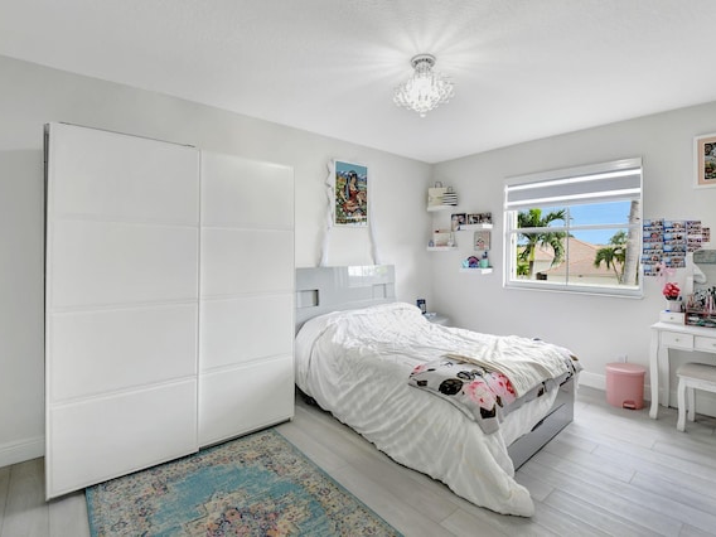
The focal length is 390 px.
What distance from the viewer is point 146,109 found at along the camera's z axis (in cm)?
298

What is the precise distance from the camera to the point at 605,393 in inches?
141

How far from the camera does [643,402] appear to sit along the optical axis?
3.36 metres

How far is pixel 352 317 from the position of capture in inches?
141

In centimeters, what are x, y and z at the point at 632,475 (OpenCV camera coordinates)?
(168, 127, 231)

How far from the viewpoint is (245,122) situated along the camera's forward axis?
3.48 meters

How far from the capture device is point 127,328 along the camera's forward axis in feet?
7.74

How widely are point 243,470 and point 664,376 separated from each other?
3441 millimetres

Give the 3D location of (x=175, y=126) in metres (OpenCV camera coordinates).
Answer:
(-1.45, -1.13, 3.12)

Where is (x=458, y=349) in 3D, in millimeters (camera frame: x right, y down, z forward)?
(762, 616, 2904)

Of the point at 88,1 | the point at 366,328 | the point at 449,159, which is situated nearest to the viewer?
the point at 88,1

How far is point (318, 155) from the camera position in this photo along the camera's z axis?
399cm

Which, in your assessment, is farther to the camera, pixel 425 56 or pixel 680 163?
pixel 680 163

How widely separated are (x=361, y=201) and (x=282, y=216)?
1.50 meters

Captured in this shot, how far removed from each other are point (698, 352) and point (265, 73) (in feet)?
13.4

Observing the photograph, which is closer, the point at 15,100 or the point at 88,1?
the point at 88,1

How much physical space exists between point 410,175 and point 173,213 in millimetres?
3131

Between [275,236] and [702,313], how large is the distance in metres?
3.41

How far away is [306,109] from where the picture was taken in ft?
10.9

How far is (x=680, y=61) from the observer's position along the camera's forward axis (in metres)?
2.42

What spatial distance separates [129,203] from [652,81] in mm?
3633

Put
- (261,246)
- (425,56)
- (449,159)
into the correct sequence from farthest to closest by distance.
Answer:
(449,159)
(261,246)
(425,56)

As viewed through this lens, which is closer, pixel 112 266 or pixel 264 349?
pixel 112 266
